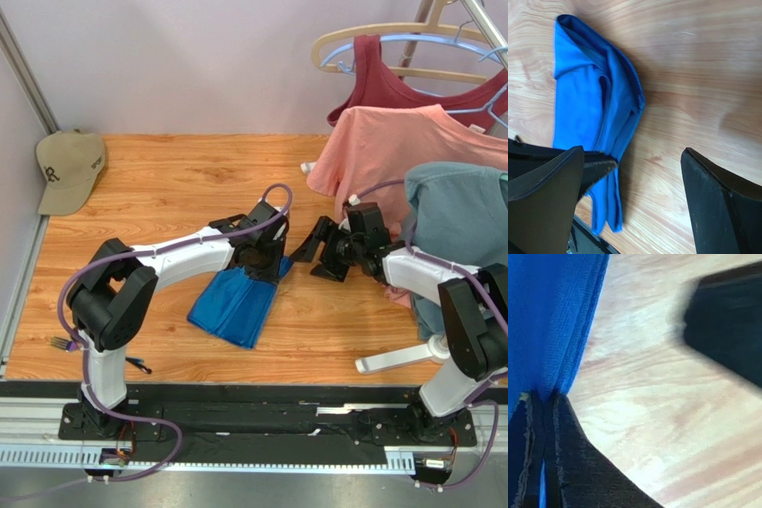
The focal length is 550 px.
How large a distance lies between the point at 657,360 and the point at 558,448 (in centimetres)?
10.2

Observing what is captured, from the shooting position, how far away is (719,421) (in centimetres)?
22.8

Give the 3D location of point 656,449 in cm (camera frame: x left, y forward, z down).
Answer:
(-0.7, 22.1, 2.6)

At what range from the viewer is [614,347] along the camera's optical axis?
0.626 ft

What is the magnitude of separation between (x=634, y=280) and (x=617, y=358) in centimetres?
2.8

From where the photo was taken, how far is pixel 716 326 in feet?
0.302

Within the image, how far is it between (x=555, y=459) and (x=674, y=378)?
115 mm

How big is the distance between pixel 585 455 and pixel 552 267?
2.97 inches

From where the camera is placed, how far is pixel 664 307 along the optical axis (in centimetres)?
19.2

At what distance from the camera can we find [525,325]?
162 mm

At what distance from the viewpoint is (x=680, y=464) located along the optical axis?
0.231 metres

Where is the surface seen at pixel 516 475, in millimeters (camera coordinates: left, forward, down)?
(20, 89, 15)

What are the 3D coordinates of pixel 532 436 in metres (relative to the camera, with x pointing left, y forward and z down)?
(0.021, 0.110, 0.011)

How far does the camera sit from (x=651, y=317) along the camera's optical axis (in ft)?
0.628

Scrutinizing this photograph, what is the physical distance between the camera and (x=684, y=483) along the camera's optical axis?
0.237 metres

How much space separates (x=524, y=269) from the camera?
6.15 inches

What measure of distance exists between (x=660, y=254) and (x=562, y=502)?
0.120 meters
